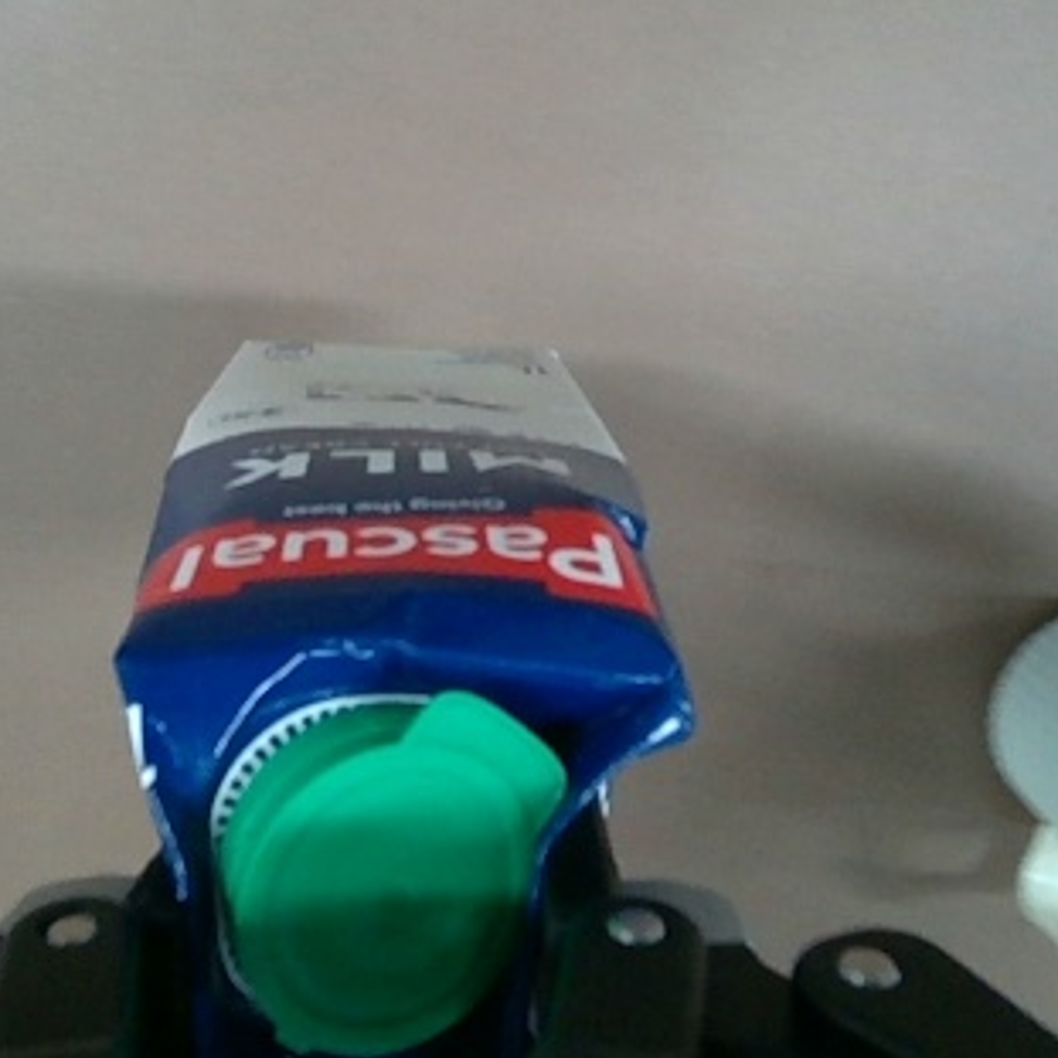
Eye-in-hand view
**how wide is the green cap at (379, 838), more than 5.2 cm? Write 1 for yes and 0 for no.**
0

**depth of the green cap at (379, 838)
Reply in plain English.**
The green cap at (379, 838) is at a depth of 12.2 cm.

